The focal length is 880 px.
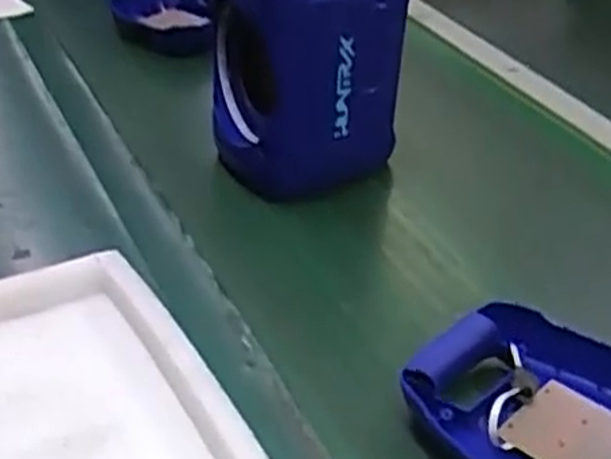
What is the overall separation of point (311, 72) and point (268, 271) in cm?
28.4

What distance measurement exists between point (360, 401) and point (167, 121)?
60.2cm

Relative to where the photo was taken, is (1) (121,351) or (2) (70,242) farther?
(2) (70,242)

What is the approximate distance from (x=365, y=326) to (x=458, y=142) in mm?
468

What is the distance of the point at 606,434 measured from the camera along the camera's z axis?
60.1cm

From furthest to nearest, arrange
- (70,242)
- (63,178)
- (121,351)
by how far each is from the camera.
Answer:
(63,178)
(70,242)
(121,351)

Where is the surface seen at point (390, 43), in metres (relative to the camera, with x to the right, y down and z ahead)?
(0.081, -0.172, 0.852)

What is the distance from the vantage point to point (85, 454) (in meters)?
0.58

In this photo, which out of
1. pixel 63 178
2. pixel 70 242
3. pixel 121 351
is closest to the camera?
pixel 121 351

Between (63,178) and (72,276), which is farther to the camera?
(63,178)

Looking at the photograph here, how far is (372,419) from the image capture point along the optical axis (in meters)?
0.65

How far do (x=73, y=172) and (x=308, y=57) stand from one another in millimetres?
271

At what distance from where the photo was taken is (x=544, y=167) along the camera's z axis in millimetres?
1076

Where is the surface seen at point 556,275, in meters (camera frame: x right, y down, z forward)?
(0.279, 0.051, 0.969)

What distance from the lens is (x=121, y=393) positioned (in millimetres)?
619

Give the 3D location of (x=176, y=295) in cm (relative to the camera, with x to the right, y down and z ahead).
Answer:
(-11.2, 5.9, 77.6)

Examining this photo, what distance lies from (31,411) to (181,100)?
616 mm

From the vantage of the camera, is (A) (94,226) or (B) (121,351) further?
(A) (94,226)

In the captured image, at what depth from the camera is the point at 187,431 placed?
1.937 feet

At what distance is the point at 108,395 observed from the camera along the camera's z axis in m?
0.62

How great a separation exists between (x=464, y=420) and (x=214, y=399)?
180 mm

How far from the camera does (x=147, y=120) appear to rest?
120.1 centimetres

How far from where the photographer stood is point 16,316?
27.48 inches
